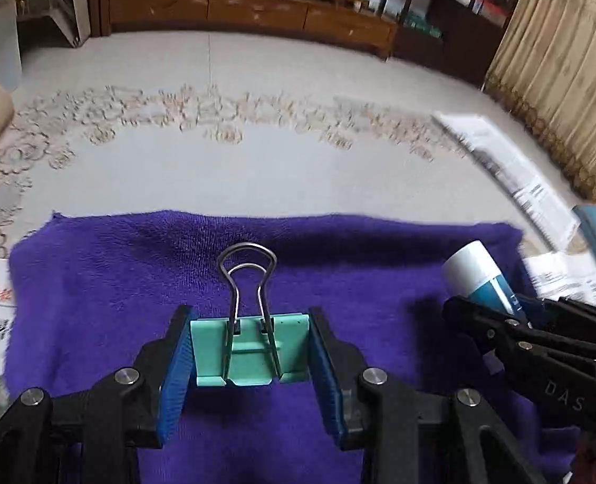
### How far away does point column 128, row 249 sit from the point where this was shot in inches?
The camera is separated from point column 128, row 249 by 6.0 in.

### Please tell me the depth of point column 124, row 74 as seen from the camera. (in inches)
The depth of point column 124, row 74 is 42.6 in.

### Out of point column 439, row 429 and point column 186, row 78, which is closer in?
Depth-wise, of point column 439, row 429 and point column 186, row 78, the nearer is point column 439, row 429.

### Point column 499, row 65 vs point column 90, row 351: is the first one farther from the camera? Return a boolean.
true

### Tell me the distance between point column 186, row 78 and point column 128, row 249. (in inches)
The distance of point column 186, row 78 from point column 128, row 249 is about 49.0 in.

